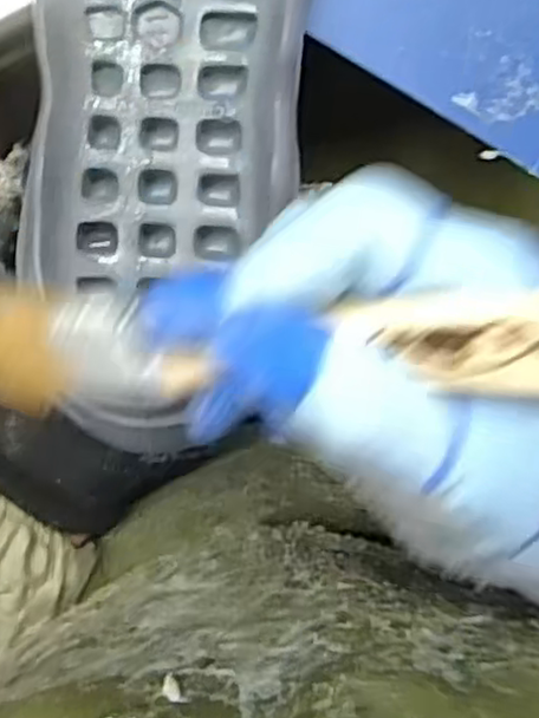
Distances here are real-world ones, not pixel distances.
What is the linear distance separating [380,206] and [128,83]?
0.147 meters

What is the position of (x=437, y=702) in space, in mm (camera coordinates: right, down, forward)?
(40, 82, 203)

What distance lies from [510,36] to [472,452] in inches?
7.98

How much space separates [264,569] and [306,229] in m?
0.131

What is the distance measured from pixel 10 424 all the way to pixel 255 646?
0.429 feet

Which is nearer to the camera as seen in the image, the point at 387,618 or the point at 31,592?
the point at 387,618

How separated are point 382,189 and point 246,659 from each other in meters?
0.132

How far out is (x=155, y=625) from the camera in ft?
0.789

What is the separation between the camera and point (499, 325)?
0.160 m

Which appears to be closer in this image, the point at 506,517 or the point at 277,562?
the point at 506,517

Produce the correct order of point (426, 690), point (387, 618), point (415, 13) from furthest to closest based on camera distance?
1. point (415, 13)
2. point (387, 618)
3. point (426, 690)

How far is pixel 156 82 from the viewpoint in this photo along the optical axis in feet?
0.933

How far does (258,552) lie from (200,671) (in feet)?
0.197

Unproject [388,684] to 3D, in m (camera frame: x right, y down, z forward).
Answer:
(0.029, 0.079, 0.204)

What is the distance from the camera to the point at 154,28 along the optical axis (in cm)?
28.0

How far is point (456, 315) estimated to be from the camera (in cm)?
16.3

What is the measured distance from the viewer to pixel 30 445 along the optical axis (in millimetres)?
307

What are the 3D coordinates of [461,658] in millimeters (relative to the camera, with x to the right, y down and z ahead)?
(50, 78, 220)

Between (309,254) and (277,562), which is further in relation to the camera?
(277,562)

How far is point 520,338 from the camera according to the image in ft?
0.524

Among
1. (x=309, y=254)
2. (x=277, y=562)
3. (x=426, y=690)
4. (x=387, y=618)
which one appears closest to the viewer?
(x=309, y=254)

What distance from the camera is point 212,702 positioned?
0.201 metres

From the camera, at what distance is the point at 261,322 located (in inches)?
6.50
